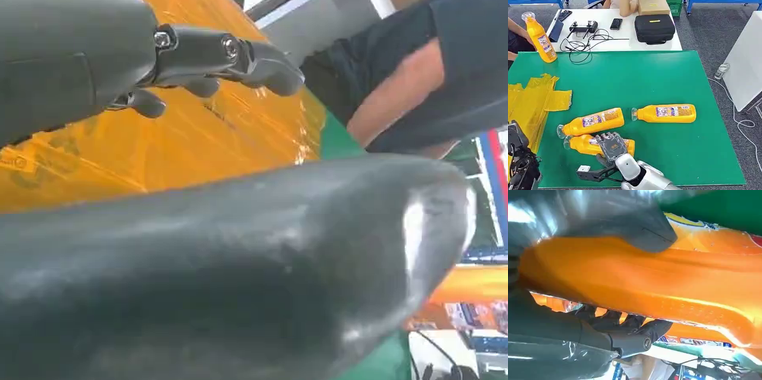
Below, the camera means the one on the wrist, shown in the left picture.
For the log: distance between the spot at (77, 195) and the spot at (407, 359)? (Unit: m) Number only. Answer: 0.568
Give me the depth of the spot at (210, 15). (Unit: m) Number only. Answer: 0.313
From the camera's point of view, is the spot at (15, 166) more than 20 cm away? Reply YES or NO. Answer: NO
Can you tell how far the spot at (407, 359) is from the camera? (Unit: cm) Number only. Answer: 57.1
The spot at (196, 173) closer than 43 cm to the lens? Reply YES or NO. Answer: YES
